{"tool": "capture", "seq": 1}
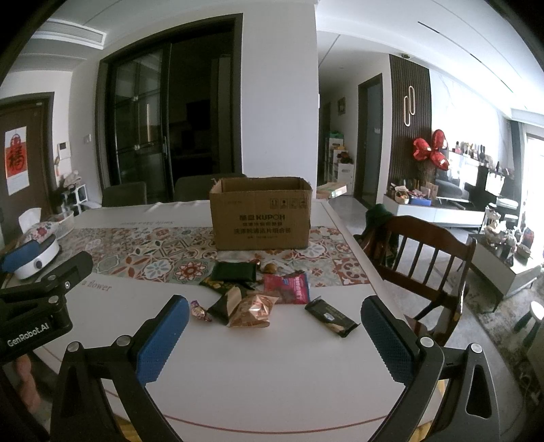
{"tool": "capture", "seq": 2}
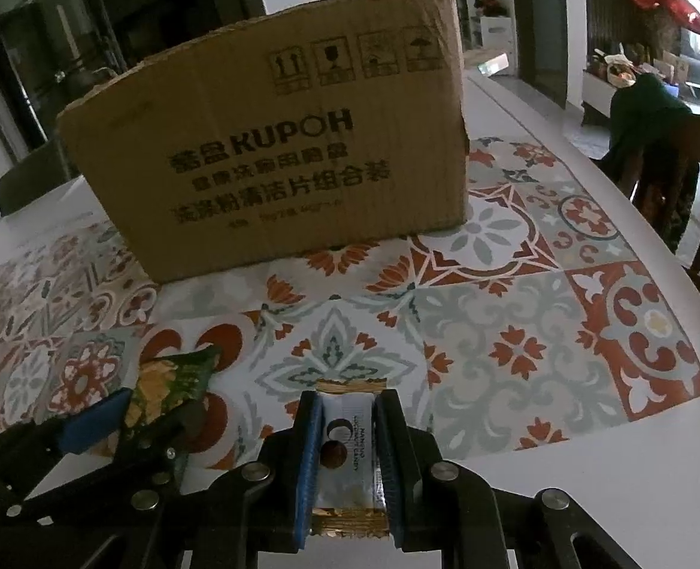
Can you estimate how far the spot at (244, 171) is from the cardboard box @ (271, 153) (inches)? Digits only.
0.8
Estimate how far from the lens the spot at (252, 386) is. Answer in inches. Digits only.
7.1
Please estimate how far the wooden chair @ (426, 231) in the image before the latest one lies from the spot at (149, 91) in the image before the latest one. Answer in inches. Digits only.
88.4
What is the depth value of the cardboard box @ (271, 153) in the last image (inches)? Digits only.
7.4
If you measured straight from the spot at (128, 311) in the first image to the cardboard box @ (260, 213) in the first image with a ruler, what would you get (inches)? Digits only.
13.9
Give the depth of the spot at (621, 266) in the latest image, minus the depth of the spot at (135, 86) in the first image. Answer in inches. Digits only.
-43.7
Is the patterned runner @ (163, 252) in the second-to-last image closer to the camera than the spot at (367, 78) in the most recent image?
no
